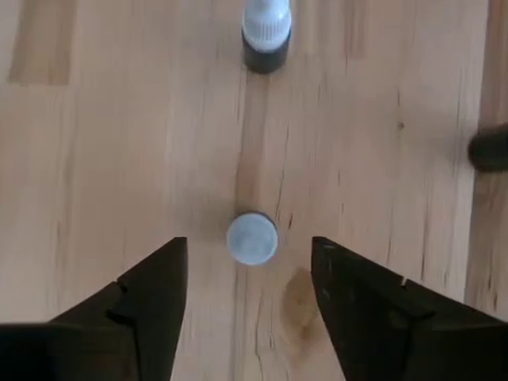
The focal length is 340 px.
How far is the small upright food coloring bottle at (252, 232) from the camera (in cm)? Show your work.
True span ≈ 1.9 cm
Edge pixels: (252, 212), (252, 265)
Span in the image = 265 - 212 = 53 px
Distance = focal length * true span / span in the image = 340 * 1.9 / 53 = 12.2 cm
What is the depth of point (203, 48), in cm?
15.3
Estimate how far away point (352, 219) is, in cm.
14.5
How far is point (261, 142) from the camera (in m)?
0.150
